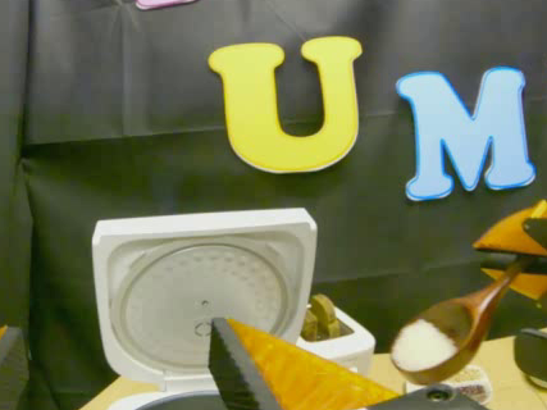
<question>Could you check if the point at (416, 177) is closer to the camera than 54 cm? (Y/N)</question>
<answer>N.</answer>
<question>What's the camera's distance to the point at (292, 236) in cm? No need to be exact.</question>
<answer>From the viewpoint of this photo, the point at (292, 236) is 47 cm away.</answer>
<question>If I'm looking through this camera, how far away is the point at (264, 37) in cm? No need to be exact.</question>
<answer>Measured from the camera, the point at (264, 37) is 93 cm away.</answer>
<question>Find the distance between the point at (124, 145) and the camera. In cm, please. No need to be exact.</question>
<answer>The point at (124, 145) appears at a camera distance of 95 cm.</answer>
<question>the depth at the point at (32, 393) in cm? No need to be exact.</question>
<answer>Looking through the camera, the point at (32, 393) is about 94 cm away.</answer>
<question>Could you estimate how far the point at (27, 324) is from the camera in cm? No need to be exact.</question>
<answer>The distance between the lens and the point at (27, 324) is 93 cm.</answer>
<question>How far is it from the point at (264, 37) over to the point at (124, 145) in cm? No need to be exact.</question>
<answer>Measured point to point, the point at (264, 37) and the point at (124, 145) are 47 cm apart.</answer>
